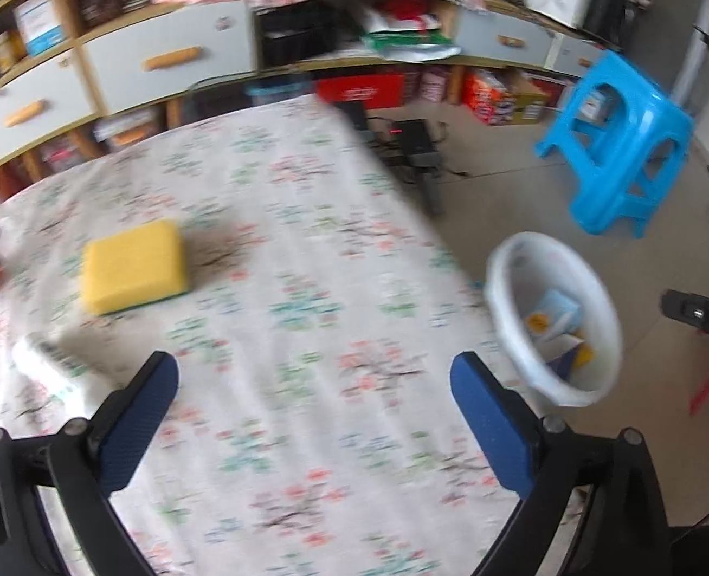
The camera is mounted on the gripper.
What is the distance between the camera and the spot at pixel (394, 95)? -> 89.7 cm
Camera distance of the spot at pixel (176, 11)? -> 41.5 cm
How much further from the lens than the spot at pixel (212, 7) is the spot at pixel (361, 118)? -> 25.1 cm
Are the camera and the spot at pixel (531, 359) separated by more than 50 cm? -> No
What's the spatial distance between the spot at pixel (212, 7) and the spot at pixel (28, 227)? -> 54.8 cm
distance from the spot at pixel (193, 381) to the spot at pixel (361, 118)? -> 67.8 cm
